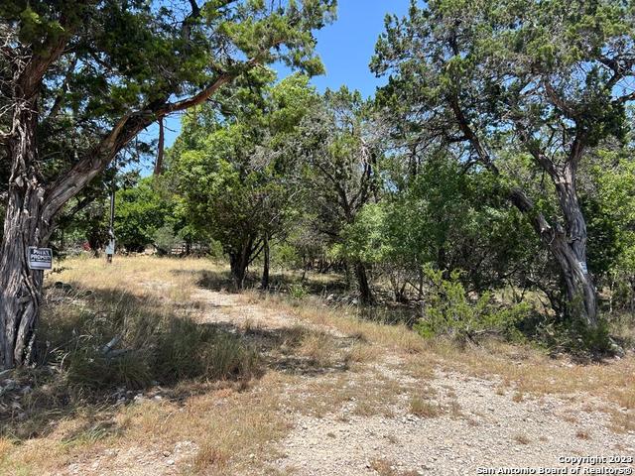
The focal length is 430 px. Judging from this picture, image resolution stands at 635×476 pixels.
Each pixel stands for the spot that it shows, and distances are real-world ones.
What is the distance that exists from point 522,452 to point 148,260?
22.2 m

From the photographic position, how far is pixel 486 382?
6699 millimetres

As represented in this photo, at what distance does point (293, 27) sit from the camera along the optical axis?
19.9ft

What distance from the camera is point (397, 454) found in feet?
13.3

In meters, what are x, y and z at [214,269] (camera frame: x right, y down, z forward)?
(-5.15, 1.57, 21.64)

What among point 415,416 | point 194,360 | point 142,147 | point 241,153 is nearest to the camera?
point 415,416

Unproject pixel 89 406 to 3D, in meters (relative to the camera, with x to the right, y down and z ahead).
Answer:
(-2.46, 1.82, 4.67)

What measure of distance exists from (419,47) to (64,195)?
841cm

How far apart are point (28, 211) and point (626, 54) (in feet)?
37.6

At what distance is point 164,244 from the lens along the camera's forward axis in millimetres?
31812

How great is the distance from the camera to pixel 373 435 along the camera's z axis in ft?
14.6

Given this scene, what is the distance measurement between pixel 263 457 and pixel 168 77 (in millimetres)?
4567

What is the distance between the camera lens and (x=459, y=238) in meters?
10.4

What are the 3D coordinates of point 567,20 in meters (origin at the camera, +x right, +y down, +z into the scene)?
(5.31, -4.64, 9.19)

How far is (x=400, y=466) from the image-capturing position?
3828 mm

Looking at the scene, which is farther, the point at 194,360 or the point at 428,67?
the point at 428,67

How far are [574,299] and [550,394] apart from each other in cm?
403

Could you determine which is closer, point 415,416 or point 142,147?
point 415,416

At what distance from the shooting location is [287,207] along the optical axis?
51.2ft

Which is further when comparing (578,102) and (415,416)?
(578,102)

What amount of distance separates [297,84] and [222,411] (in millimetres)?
11747

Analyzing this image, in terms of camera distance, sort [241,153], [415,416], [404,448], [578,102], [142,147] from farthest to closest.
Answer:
[241,153]
[578,102]
[142,147]
[415,416]
[404,448]

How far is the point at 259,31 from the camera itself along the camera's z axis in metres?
5.68
